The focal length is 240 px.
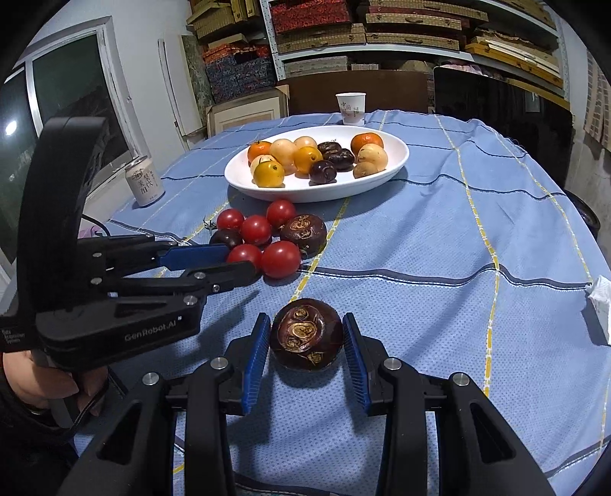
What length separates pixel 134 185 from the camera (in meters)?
0.344

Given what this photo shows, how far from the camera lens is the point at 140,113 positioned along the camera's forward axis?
967mm

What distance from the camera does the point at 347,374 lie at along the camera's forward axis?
126mm

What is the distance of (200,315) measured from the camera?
0.339 feet

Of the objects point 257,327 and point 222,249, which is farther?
point 222,249

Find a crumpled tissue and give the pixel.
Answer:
(599, 300)

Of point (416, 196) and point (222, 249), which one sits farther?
point (416, 196)

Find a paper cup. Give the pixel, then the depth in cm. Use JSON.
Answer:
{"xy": [351, 108], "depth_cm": 46.7}

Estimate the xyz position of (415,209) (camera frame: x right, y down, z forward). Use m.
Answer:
(0.114, -0.054, 0.225)

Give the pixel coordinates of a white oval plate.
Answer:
(397, 162)

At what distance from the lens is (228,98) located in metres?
1.382

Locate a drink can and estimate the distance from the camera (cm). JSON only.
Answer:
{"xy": [144, 181], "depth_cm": 35.0}

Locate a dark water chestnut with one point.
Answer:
[303, 229]

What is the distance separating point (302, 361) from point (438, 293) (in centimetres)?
11.1

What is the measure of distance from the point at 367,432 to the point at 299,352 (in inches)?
2.33

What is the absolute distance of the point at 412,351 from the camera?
12.5cm

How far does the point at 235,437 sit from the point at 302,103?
5.035 ft

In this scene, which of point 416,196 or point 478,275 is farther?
point 416,196

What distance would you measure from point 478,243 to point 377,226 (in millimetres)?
102

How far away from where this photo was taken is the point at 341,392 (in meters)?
0.119

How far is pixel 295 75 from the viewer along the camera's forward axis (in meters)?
1.146

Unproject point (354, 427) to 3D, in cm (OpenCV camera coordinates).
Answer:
(2.5, 8.8, 10.0)
